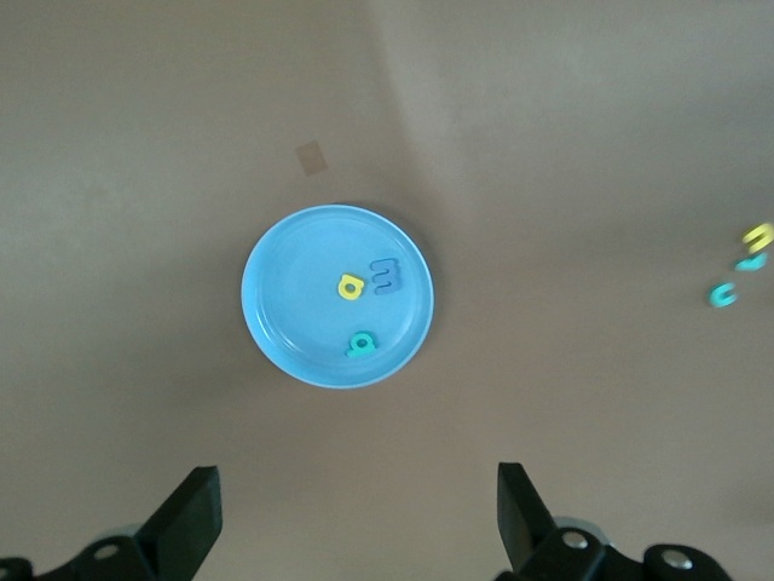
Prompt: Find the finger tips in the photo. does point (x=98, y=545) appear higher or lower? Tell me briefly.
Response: In the photo, point (x=98, y=545) appears lower than the finger tips.

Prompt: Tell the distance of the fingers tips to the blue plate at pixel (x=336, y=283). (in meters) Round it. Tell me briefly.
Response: Something like 0.35 m.

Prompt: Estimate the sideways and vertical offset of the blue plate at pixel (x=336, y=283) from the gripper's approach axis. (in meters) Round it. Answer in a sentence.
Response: It's 0.05 m to the left and 0.05 m up in the gripper's frame.

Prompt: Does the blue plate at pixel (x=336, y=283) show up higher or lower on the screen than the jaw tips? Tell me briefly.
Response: In the shot, the blue plate at pixel (x=336, y=283) appears higher than the jaw tips.

